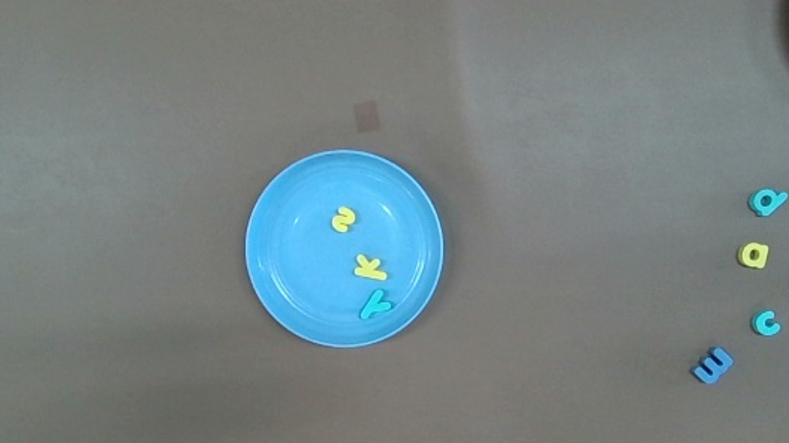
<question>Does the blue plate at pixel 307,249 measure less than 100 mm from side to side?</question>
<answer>No.</answer>
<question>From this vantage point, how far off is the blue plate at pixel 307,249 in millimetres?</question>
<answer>Depth: 597 mm.</answer>
